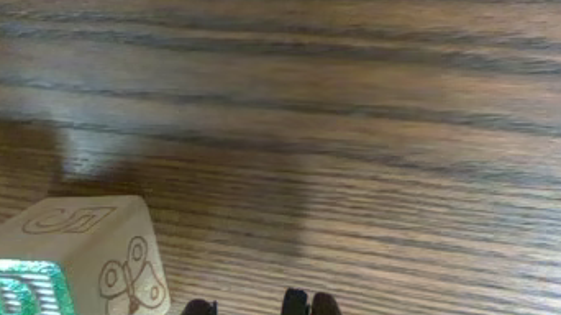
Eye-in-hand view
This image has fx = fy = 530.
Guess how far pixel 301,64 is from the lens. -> around 0.100 m
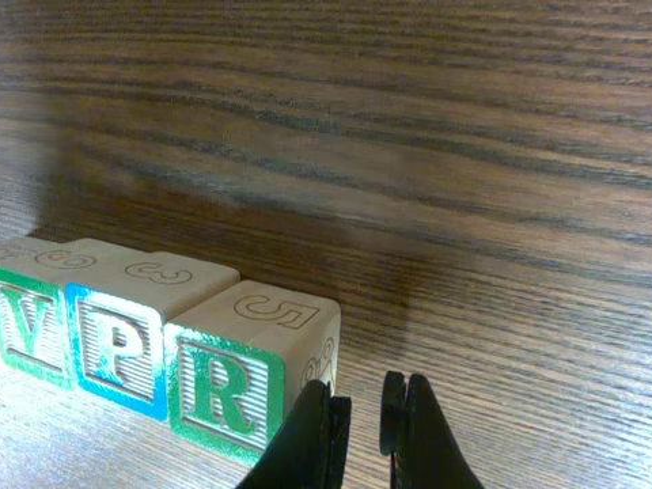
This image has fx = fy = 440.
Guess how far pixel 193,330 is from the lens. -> around 0.095 m
